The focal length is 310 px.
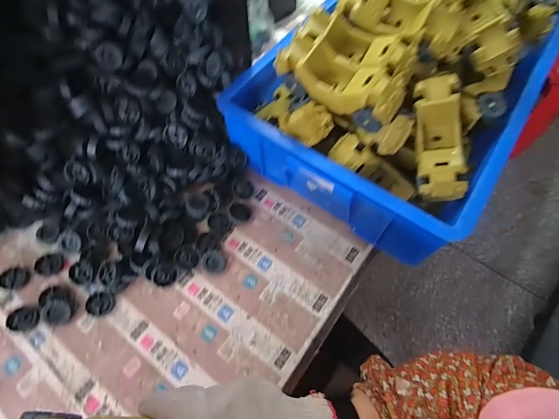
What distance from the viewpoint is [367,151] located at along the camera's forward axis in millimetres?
426

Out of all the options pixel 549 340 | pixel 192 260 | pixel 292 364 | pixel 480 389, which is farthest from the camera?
pixel 549 340

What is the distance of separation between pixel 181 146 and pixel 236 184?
115 mm

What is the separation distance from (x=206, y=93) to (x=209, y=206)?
7.81 inches

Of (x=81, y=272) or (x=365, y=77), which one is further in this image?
(x=81, y=272)

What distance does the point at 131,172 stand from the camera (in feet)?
1.676

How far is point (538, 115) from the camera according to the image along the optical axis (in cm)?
122.1

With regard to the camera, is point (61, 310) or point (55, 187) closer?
point (61, 310)

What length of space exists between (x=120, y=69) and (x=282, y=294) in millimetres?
442

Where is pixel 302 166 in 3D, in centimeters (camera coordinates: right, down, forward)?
(3.3, -6.1, 44.2)

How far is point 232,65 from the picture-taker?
52.7cm

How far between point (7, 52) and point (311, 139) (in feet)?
1.472

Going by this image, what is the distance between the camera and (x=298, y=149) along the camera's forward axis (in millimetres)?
432

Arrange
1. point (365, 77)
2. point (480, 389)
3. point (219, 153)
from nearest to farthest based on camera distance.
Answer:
point (480, 389), point (365, 77), point (219, 153)

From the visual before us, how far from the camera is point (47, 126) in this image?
47.0cm

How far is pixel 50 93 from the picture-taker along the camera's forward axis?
470mm

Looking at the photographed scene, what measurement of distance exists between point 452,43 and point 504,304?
3.533 ft

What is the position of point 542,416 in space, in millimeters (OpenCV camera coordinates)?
(202, 159, 240)

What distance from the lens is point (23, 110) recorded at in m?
0.453

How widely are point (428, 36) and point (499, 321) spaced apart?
109.9cm

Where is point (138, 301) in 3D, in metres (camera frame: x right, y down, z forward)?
(-0.213, 0.140, 0.474)

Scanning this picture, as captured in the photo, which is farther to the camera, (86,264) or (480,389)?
(86,264)

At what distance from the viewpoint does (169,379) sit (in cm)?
42.9
